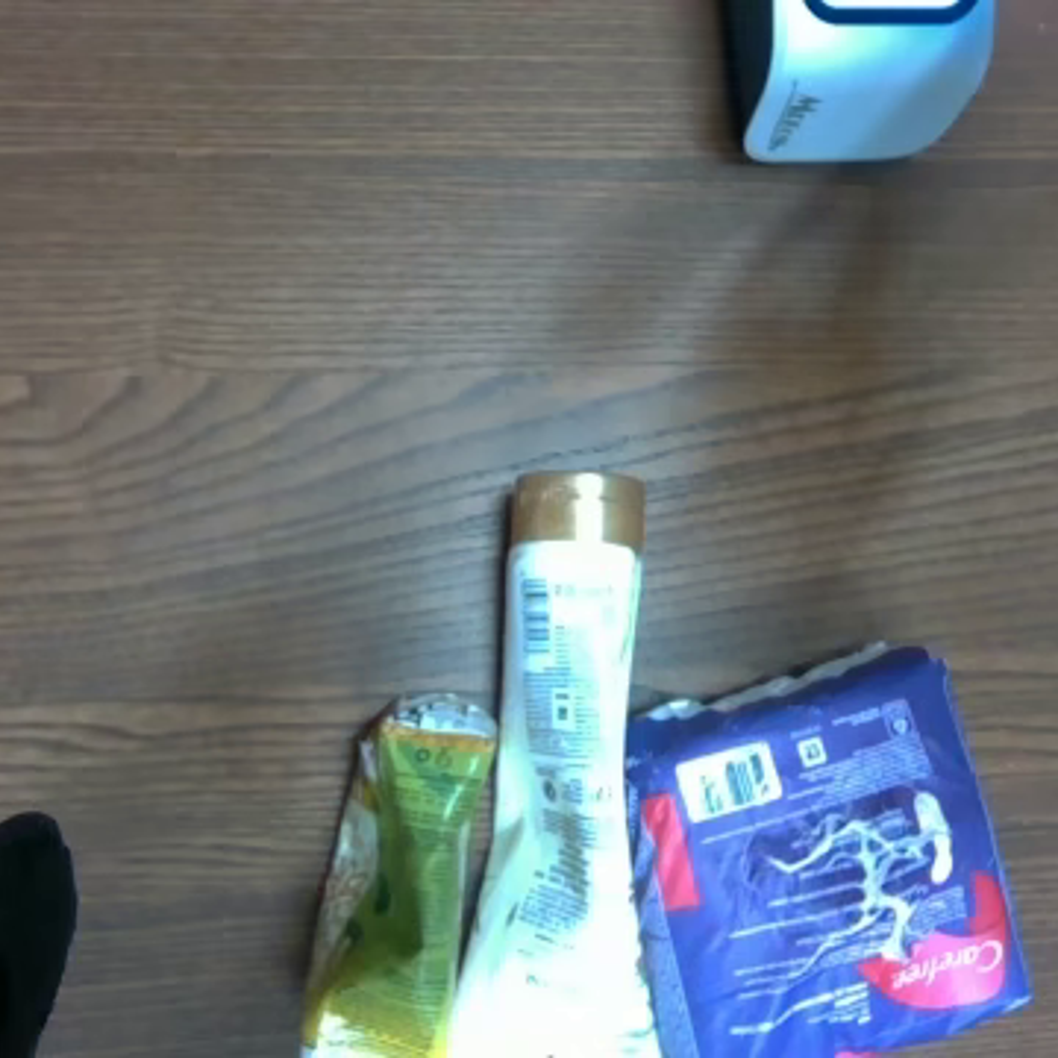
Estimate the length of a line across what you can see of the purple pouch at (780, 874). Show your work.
Real span ≈ 12.2 cm
Edges: (641, 908), (989, 824)
Apparent span = √((989 − 641)² + (908 − 824)²) = 358 px
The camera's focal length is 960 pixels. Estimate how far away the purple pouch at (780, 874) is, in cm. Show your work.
Depth = focal length × real span / apparent span = 960 × 12.2 / 358 = 32.7 cm
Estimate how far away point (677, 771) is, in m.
0.316
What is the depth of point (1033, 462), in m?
0.409
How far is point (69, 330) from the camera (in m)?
0.362
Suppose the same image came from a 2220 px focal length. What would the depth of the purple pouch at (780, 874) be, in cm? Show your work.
Depth = focal length × real span / apparent span = 2220 × 12.2 / 358 = 75.7 cm
